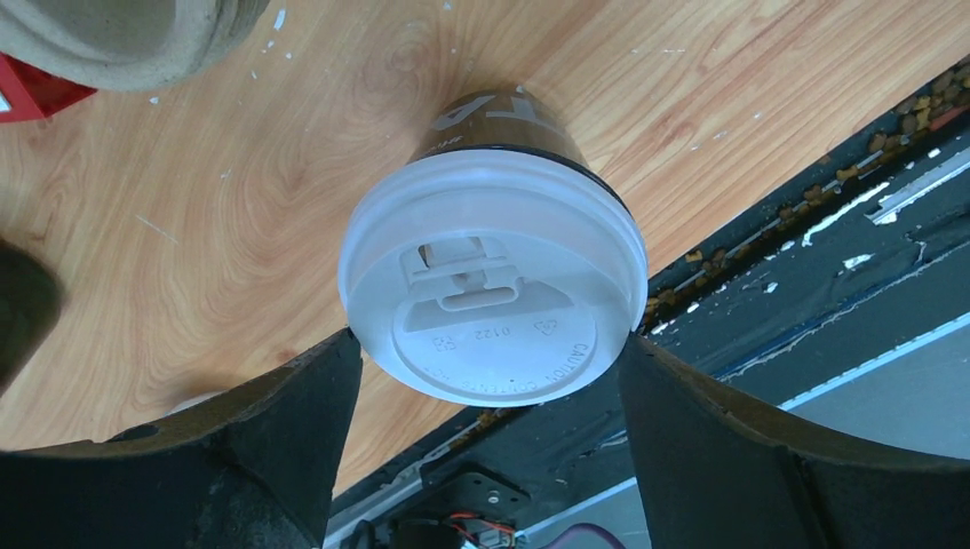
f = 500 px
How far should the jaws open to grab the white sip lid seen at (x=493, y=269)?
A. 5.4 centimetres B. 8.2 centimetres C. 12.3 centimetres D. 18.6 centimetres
B
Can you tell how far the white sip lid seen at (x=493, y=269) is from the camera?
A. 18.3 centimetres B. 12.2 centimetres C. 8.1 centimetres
B
